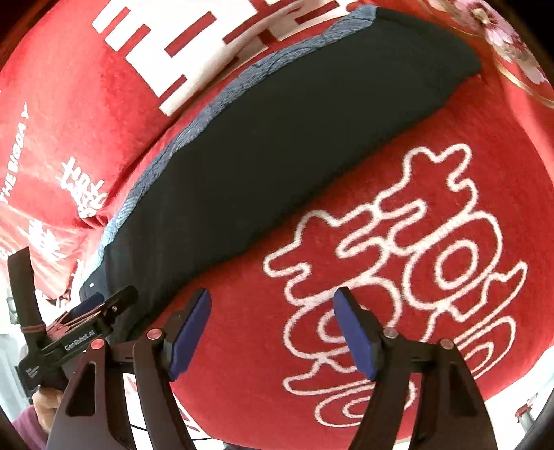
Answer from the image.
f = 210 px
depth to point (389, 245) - 4.8 inches
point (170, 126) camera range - 11.0 inches
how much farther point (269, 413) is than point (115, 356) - 3.4 inches
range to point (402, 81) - 4.6 inches
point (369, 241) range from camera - 5.1 inches
